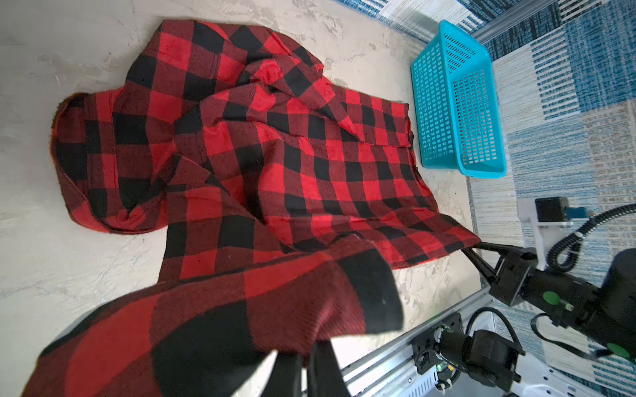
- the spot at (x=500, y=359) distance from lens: 41.5 cm
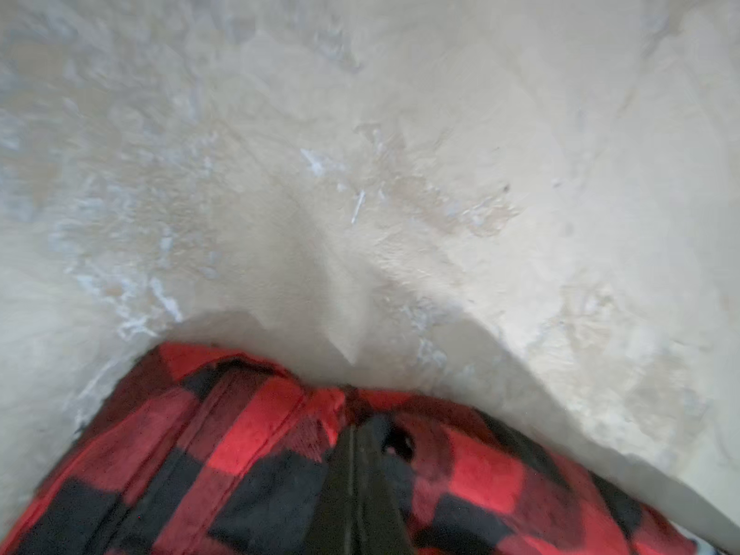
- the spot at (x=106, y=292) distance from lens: 9.6 cm
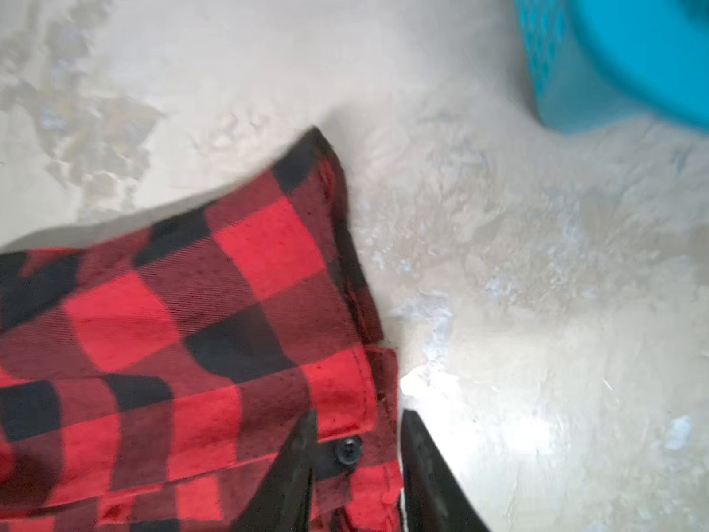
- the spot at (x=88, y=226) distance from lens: 20.7 cm
